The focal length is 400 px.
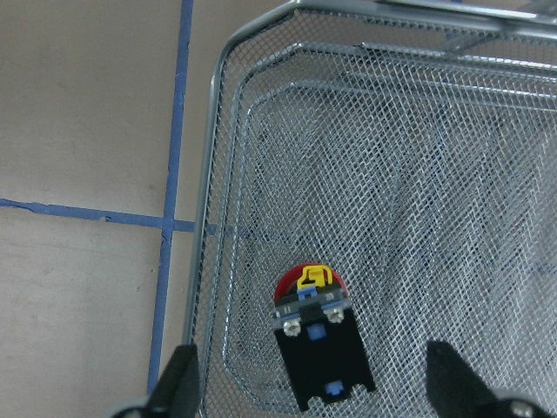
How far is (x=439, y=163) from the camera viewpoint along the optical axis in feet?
1.158

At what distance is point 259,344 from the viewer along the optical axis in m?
0.372

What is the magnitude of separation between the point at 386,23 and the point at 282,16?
4.8cm

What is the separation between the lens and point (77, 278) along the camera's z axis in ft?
1.262

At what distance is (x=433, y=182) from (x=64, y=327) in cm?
37.0

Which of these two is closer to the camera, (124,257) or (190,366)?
(190,366)

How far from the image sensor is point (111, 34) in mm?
365

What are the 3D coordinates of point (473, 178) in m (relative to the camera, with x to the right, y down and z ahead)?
(0.170, -0.026, 0.355)

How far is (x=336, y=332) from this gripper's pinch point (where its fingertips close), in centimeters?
1.4

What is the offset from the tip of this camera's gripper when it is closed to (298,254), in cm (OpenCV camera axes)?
(0.4, -1.7, 20.1)

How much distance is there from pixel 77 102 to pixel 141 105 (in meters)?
0.059

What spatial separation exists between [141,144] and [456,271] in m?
0.307

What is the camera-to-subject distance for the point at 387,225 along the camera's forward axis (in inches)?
13.97

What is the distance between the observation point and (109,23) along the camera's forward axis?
36.5 cm

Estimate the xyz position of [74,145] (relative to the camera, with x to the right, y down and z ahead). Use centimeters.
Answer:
(-19.0, -5.8, 37.4)

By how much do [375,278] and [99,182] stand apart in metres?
0.267

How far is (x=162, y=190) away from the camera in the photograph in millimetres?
376

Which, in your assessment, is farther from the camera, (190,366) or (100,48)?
(100,48)

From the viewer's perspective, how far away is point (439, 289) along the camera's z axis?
35.9 cm

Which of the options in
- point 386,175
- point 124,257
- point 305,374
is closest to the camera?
point 305,374

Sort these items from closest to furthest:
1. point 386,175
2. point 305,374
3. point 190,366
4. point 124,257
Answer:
point 190,366, point 305,374, point 386,175, point 124,257

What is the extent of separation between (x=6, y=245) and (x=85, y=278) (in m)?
0.082

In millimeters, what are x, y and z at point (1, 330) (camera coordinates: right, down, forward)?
(-271, 118, 390)

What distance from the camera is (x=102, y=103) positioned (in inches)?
14.59

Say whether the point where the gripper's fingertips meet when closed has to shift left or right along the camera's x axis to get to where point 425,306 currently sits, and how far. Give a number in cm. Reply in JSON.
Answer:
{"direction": "right", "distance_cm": 11.7}

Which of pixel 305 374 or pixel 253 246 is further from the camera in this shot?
pixel 253 246

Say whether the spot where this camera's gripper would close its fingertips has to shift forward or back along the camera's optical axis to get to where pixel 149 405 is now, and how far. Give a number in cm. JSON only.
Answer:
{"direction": "back", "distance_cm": 4.9}
